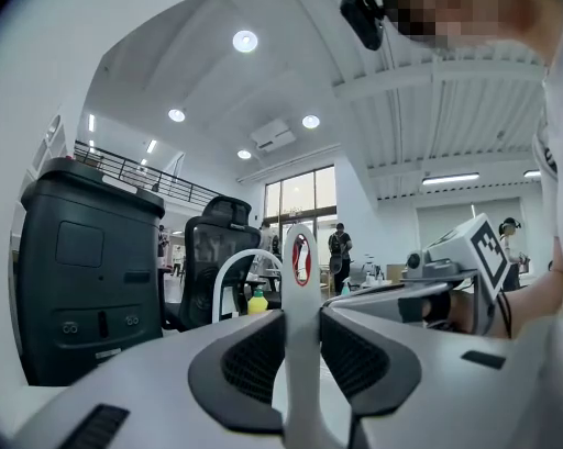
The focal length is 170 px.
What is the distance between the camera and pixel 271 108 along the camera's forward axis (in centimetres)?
400.9

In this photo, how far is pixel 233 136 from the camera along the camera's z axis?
5.166m

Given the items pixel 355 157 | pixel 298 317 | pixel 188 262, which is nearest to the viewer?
pixel 298 317

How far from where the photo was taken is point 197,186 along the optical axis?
5241 millimetres

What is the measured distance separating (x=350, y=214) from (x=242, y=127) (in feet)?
14.116

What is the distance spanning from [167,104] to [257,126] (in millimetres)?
2715

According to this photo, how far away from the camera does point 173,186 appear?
4.716 metres

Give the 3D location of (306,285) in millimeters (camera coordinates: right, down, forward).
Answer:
(16, 41, 103)

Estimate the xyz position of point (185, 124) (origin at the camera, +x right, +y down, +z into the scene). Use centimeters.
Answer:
(-307.7, -313.5, 448.7)

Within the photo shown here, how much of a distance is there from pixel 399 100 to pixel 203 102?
4652mm

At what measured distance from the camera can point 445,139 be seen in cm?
174.0

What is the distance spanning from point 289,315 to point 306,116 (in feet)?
16.170

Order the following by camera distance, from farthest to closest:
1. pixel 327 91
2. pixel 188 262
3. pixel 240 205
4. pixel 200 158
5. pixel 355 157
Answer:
pixel 200 158 > pixel 355 157 > pixel 327 91 > pixel 240 205 > pixel 188 262

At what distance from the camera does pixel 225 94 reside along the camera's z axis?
11.934ft

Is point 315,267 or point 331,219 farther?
point 331,219

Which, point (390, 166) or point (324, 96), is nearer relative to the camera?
point (324, 96)

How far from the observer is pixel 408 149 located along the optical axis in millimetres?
2205

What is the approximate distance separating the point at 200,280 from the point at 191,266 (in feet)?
0.324

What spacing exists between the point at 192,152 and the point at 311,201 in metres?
4.374

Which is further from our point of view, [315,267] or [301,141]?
[301,141]

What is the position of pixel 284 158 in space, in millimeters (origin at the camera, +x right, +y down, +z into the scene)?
(66, -2315, 5605)

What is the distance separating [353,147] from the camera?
7.013ft

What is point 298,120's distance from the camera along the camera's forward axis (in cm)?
431.1
